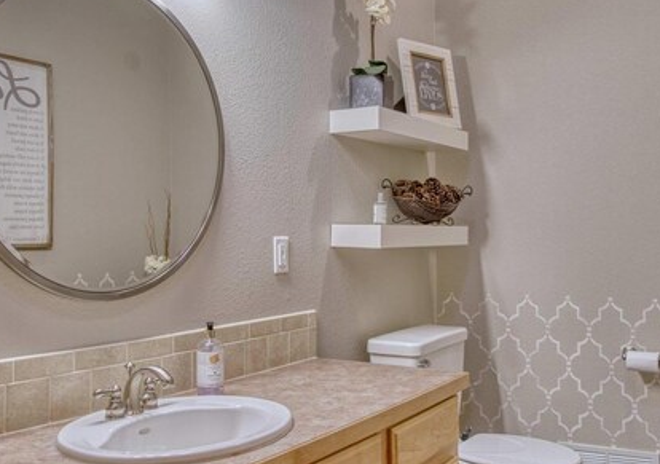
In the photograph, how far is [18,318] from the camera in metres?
1.40

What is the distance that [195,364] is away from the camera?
68.3 inches

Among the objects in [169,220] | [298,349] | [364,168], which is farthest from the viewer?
[364,168]

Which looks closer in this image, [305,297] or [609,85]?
[305,297]

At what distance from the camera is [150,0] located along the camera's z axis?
167cm

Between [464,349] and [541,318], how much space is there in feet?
1.17

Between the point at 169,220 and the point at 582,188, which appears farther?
the point at 582,188

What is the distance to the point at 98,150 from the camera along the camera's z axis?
1.56 m

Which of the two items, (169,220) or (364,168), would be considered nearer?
(169,220)

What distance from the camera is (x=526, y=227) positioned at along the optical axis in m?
2.78

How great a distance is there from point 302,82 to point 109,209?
33.1 inches

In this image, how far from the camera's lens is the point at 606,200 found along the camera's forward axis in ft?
8.58

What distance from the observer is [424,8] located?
9.71ft

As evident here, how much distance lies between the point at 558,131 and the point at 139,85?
1.75 m

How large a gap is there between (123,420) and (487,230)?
1.88m

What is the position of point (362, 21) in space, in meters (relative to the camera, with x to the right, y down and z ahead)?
(0.12, -0.77, 2.49)

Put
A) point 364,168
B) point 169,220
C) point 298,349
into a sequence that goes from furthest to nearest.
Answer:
point 364,168, point 298,349, point 169,220

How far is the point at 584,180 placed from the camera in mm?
2662

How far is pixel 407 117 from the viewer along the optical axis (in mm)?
2378

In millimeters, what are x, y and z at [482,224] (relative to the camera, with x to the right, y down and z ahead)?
(656, -34, 2883)

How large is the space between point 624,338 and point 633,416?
300 millimetres

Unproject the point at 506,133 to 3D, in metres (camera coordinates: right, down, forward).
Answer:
(0.75, -0.42, 2.84)

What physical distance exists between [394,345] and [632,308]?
3.23 feet
